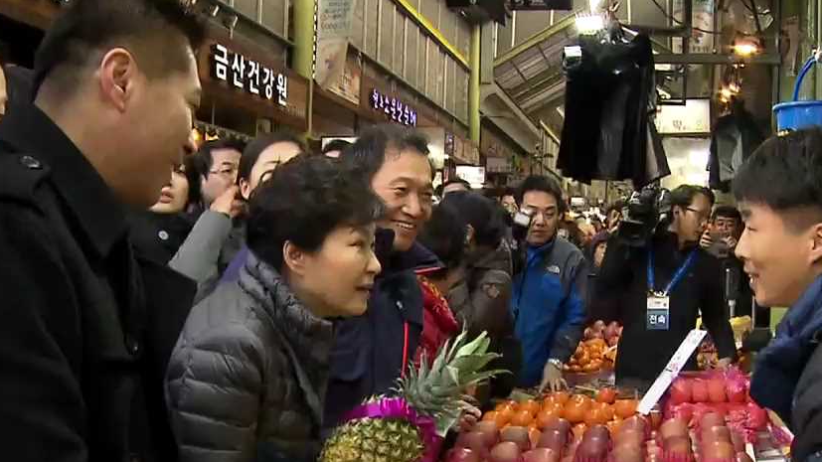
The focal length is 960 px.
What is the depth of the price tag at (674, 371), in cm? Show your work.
Endpoints: (701, 329), (639, 415)
True size: about 36.8 cm
Size in the image = sqrt((701 - 639)^2 + (415 - 329)^2) = 106 px
Distance from the camera = focal length * true size / size in the image = 960 * 36.8 / 106 = 333.3 cm
